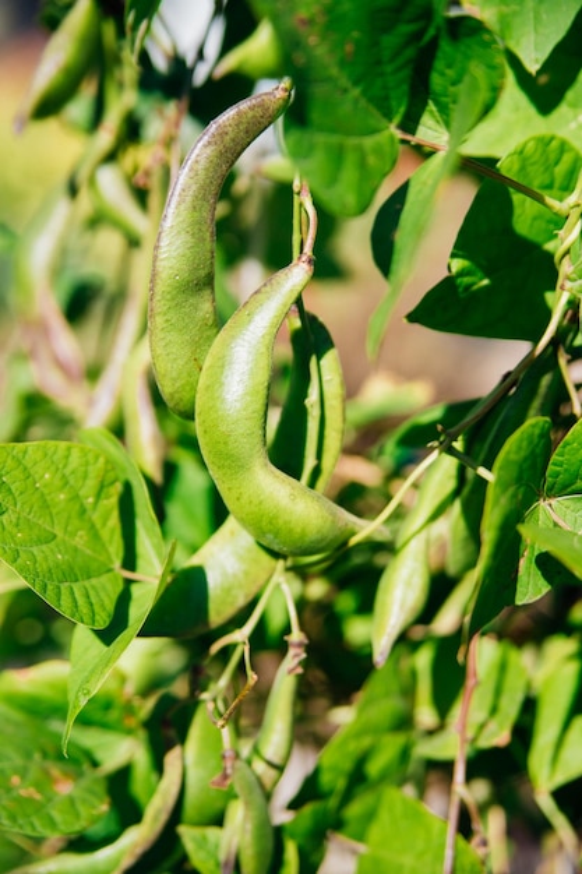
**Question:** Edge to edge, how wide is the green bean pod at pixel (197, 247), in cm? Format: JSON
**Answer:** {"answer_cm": 1.5}

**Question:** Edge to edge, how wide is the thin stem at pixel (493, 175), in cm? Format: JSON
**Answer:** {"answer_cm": 0.2}

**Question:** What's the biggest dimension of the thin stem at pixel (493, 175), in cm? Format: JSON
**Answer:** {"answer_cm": 5.2}

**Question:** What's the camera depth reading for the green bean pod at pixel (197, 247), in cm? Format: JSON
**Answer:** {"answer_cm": 33.8}

